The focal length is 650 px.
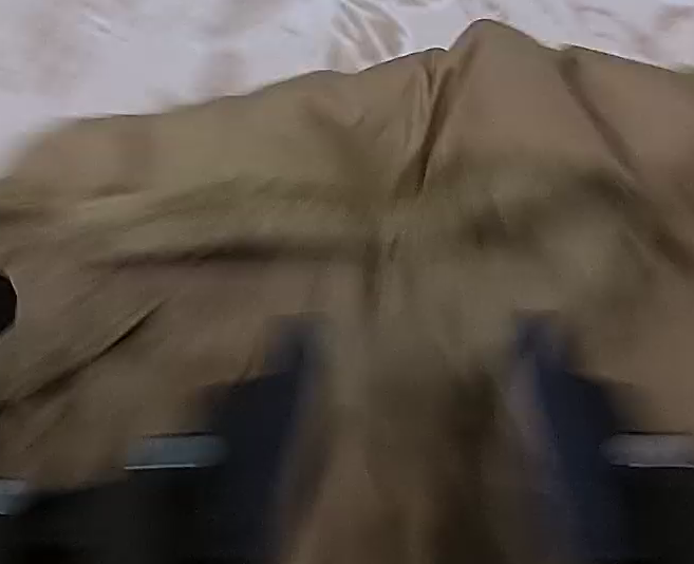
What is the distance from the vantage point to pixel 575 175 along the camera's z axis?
6.25 inches

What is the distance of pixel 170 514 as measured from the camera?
2.87 inches

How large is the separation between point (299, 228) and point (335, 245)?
1.4cm

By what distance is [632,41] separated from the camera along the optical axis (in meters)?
0.210

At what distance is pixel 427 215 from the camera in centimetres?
17.2

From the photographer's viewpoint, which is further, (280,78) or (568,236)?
(280,78)

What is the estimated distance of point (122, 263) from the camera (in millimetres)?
205

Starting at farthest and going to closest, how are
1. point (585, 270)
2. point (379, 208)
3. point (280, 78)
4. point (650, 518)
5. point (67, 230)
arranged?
1. point (280, 78)
2. point (67, 230)
3. point (379, 208)
4. point (585, 270)
5. point (650, 518)

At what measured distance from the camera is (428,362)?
149mm

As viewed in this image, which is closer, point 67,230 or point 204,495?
point 204,495

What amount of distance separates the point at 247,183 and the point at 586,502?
0.154 m

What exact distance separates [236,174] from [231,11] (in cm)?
14.4

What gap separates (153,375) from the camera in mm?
182

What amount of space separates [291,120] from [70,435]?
0.121 meters

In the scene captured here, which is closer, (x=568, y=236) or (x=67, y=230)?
(x=568, y=236)

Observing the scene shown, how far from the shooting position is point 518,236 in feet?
0.510

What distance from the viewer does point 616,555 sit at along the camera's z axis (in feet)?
0.211

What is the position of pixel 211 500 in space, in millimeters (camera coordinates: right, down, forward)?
(-17, 28, 79)

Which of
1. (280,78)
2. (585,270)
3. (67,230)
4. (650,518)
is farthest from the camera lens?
(280,78)

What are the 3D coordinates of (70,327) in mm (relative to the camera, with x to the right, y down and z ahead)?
(-89, 18, 197)

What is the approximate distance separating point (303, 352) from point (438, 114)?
4.29 inches

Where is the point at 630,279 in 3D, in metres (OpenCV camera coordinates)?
(0.065, 0.001, 0.141)

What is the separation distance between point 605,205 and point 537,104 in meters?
0.039
